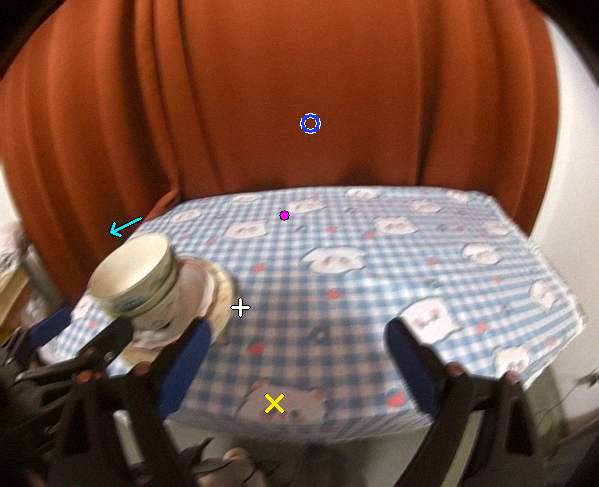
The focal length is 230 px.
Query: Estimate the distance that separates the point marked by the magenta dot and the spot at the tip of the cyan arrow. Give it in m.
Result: Roughly 0.667 m.
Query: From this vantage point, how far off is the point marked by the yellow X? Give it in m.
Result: Roughly 0.219 m.
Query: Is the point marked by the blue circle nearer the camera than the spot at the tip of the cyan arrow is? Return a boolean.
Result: True
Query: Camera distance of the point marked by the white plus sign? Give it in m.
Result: Roughly 0.332 m.
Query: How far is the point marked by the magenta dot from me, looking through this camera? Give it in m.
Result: Roughly 0.547 m.
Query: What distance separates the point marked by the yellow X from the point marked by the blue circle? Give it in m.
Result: Roughly 0.606 m.
